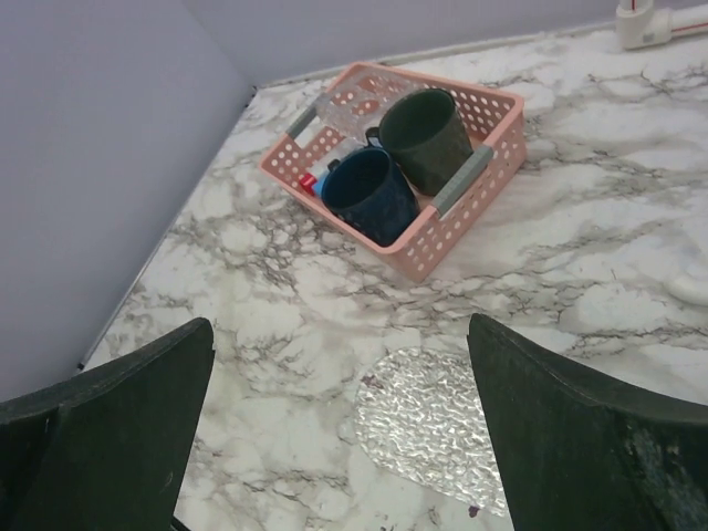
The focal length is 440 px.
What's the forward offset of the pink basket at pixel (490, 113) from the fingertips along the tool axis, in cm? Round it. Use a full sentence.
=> The forward offset of the pink basket at pixel (490, 113) from the gripper's fingertips along the gripper's axis is 35cm.
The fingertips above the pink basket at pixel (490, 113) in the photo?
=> No.
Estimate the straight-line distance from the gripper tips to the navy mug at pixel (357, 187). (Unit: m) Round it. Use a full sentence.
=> Measured from the fingertips, the navy mug at pixel (357, 187) is 0.39m away.
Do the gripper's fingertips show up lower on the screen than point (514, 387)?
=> No.
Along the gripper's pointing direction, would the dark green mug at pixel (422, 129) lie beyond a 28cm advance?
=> Yes
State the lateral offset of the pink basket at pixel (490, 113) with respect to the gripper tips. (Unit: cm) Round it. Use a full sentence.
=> To be in line with the pink basket at pixel (490, 113), the fingertips should slide 15cm to the right.
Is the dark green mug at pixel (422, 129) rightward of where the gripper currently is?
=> Yes
